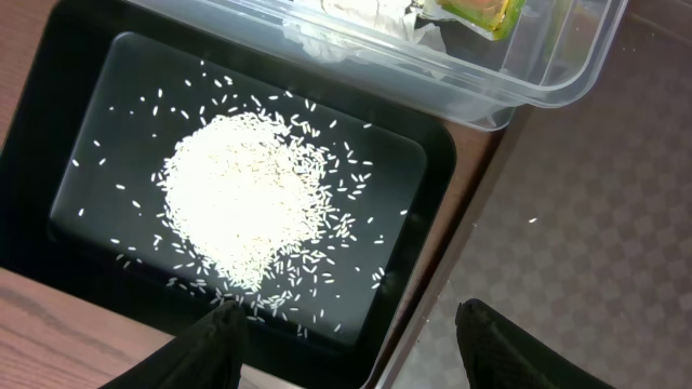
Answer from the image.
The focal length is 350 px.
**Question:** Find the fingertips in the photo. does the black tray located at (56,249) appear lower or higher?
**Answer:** In the photo, the black tray located at (56,249) appears higher than the fingertips.

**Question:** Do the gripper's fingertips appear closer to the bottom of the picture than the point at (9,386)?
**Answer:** No.

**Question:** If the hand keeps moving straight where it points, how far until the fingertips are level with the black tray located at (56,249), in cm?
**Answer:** Something like 14.5 cm.

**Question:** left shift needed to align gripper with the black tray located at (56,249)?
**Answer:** yes

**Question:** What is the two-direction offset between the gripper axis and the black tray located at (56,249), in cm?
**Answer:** Shift 21.9 cm to the left and 7.9 cm down.

